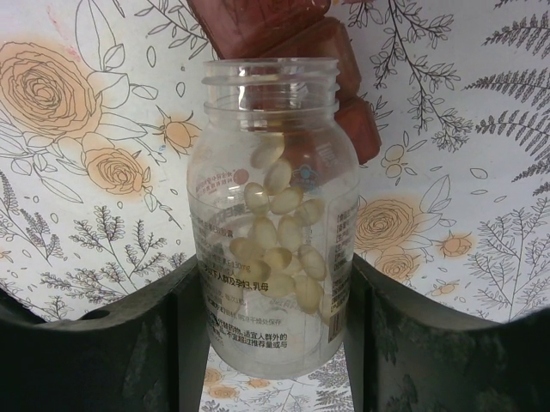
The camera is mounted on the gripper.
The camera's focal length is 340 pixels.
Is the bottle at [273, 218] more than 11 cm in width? No
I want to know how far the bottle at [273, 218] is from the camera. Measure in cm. 8.3
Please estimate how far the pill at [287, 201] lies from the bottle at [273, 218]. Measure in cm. 0.6
